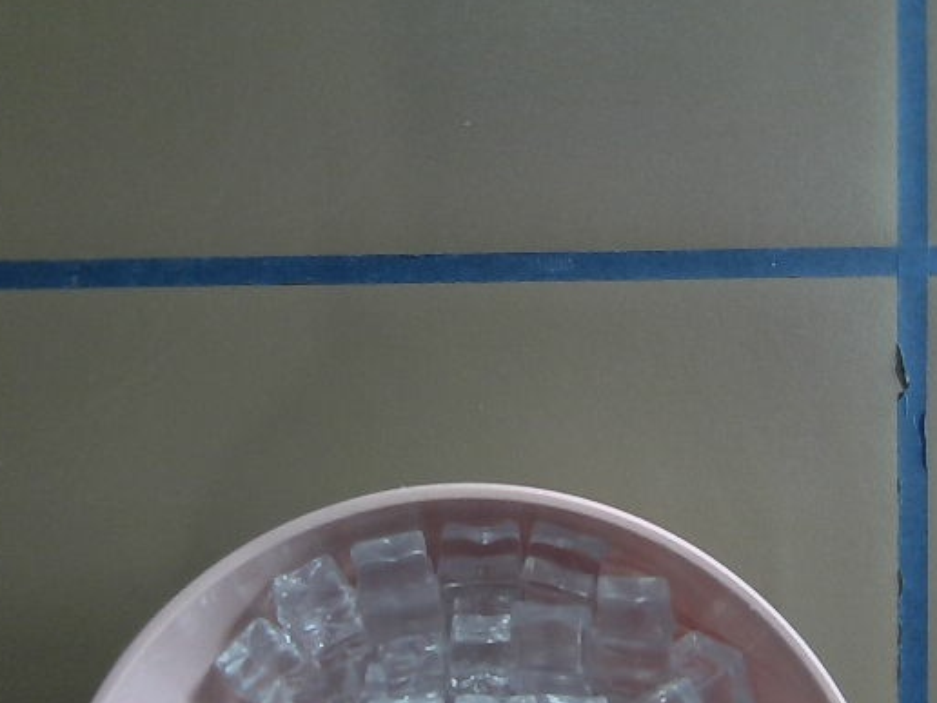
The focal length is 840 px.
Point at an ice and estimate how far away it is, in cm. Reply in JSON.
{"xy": [256, 663], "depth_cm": 24.0}
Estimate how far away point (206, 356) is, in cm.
29.1
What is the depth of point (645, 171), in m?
0.29
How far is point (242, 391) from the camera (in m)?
0.29
